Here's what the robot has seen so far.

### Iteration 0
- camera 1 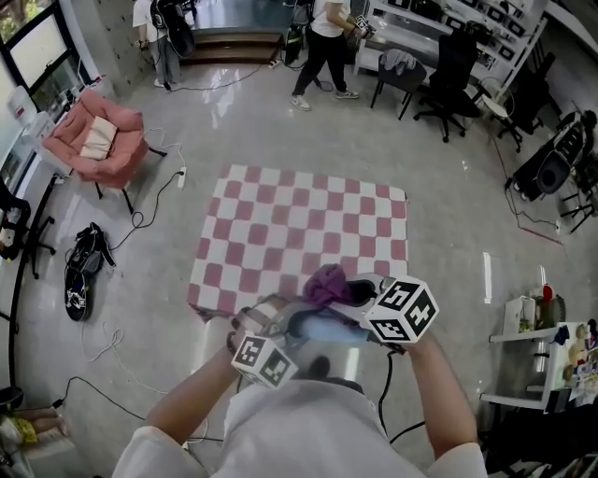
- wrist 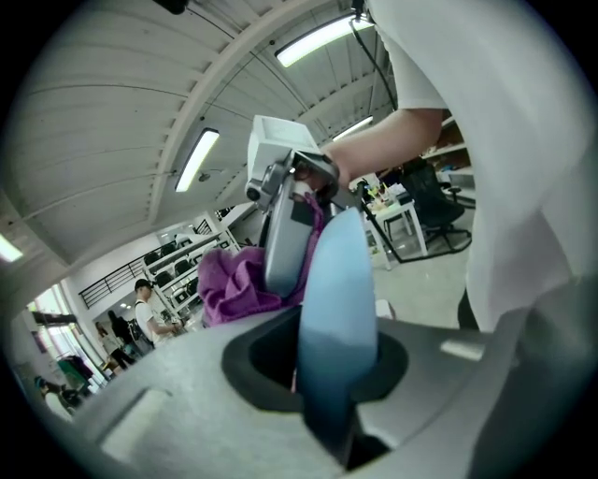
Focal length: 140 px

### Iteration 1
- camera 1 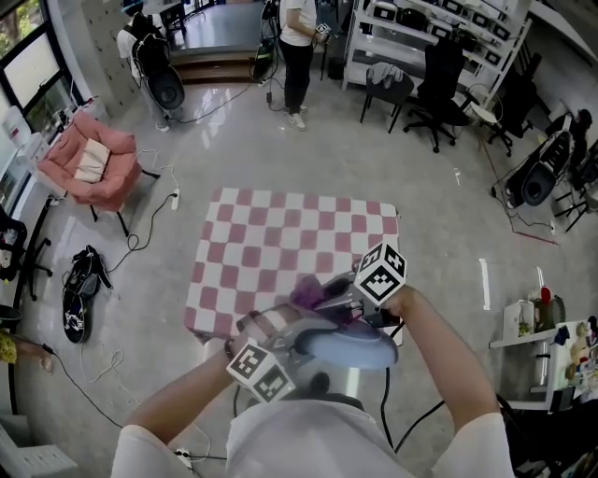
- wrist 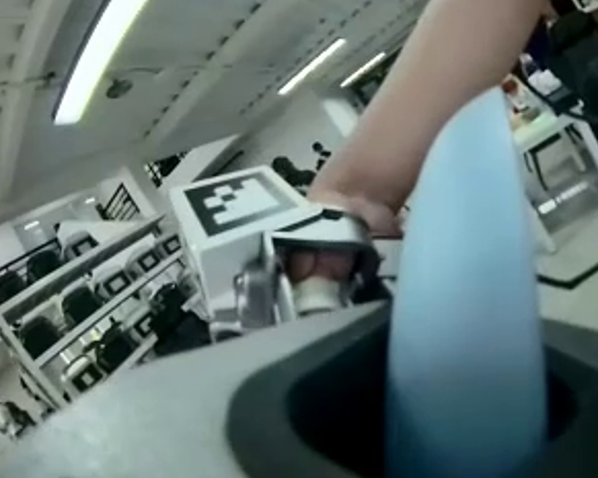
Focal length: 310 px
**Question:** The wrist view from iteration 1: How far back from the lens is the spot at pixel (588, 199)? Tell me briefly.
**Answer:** It's 1.564 m away.

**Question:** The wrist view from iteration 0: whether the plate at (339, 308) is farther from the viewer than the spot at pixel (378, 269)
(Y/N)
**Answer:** N

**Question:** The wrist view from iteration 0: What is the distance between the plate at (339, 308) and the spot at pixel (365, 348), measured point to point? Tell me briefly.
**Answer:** ~0.020 m

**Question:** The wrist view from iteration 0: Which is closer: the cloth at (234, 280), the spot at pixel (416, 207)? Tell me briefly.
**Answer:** The cloth at (234, 280), it seems.

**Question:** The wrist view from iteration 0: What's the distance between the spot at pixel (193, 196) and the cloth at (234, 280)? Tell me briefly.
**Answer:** 3.198 m

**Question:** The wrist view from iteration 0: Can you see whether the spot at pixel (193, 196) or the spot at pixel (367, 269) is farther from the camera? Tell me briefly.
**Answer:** That's the spot at pixel (193, 196).

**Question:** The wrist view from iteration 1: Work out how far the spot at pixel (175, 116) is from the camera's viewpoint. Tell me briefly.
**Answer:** 3.857 m.

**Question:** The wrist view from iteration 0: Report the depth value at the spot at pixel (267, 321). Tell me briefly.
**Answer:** Estimated at 0.061 m.

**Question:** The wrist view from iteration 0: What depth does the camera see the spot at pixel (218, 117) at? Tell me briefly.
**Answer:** I'd estimate 1.172 m.

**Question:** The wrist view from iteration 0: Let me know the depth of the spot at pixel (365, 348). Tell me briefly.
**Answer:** The camera is 0.046 m from the spot at pixel (365, 348).

